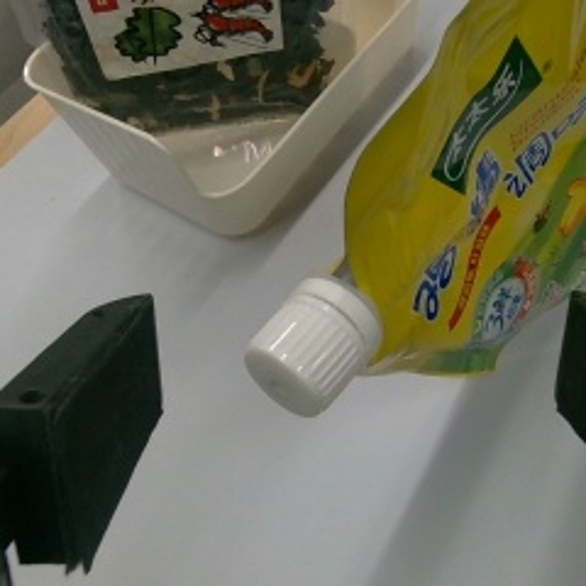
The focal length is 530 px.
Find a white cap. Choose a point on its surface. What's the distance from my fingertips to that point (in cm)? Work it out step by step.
Where the fingertips would meet: pixel (348, 328), depth: about 11.4 cm
White cap: pixel (313, 345), depth: about 9.9 cm
Ahead = object depth - fingertip depth = 9.9 - 11.4 = -1.5 cm
Right of the fingertips: about -0.8 cm
Down from the fingertips: about 0.2 cm
Distance = sqrt(ahead^2 + right^2 + down^2) = sqrt((-1.5)^2 + (-0.8)^2 + 0.2^2) = 1.7 cm
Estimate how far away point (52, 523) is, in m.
0.067
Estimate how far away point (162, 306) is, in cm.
31.2
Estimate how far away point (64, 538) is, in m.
0.067
